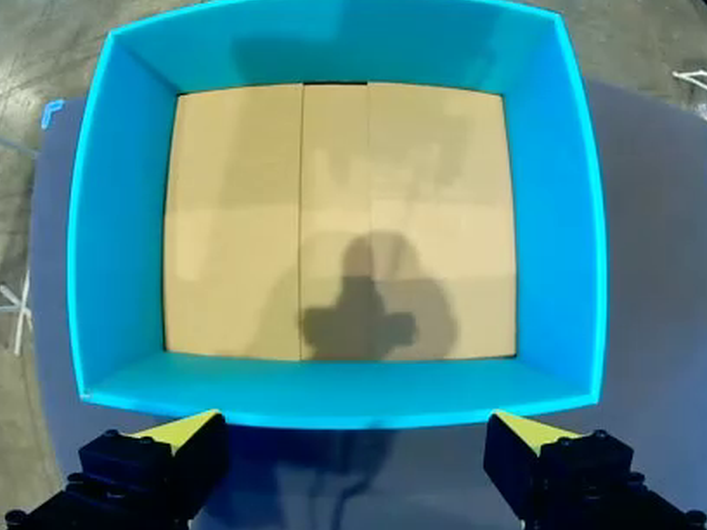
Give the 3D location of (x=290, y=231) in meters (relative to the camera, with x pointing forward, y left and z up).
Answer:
(0.341, 0.059, 0.032)

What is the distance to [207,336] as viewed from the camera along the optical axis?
1.107 ft

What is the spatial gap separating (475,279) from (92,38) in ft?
6.469

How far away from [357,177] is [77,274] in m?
0.257

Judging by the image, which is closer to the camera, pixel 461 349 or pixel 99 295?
pixel 99 295

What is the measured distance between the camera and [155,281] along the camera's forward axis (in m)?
0.326

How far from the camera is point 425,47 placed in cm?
27.7

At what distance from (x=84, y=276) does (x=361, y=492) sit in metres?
0.334

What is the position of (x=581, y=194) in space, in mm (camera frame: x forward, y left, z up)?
(219, -160, 51)

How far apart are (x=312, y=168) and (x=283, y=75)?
0.342ft

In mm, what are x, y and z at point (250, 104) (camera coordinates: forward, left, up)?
(344, 106, 166)

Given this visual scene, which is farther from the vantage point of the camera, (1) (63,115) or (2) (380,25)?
(1) (63,115)

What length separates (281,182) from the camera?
342mm

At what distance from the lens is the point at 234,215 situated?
0.341m

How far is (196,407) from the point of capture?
0.203m

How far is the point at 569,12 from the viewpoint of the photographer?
3.752 feet

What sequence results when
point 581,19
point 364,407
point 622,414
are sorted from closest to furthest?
point 364,407
point 622,414
point 581,19

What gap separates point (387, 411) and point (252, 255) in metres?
0.201

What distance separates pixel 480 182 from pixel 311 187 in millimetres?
166

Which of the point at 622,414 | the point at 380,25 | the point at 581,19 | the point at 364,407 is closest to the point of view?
the point at 364,407

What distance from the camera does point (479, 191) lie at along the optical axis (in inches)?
13.41

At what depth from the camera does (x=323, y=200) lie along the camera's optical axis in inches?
13.45
